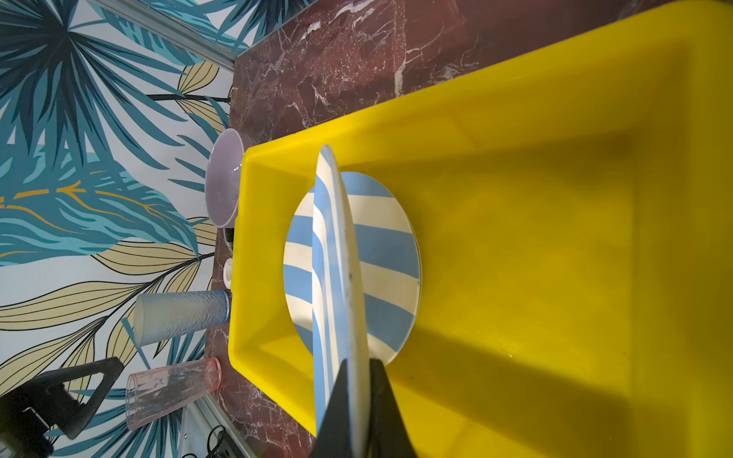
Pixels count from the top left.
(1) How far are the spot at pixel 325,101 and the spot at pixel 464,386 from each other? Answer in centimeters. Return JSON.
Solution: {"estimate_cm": 36.6}
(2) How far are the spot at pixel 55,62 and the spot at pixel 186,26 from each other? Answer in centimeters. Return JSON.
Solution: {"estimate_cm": 23.1}
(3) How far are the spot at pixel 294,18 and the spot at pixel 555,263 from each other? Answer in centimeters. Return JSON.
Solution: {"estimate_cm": 51.3}
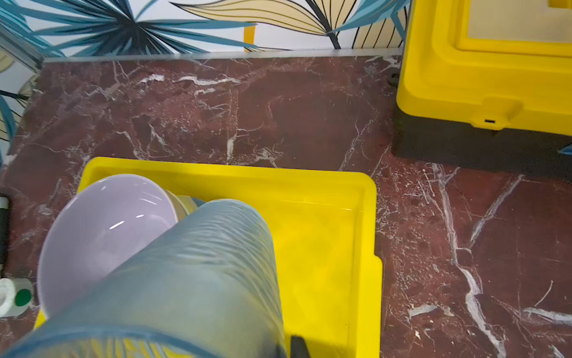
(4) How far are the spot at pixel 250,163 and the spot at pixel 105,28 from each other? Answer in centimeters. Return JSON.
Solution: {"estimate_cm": 38.0}
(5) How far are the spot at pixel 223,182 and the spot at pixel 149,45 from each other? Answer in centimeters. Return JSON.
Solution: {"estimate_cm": 38.1}
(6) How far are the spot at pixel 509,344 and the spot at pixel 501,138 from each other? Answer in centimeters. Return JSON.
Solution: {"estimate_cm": 21.3}
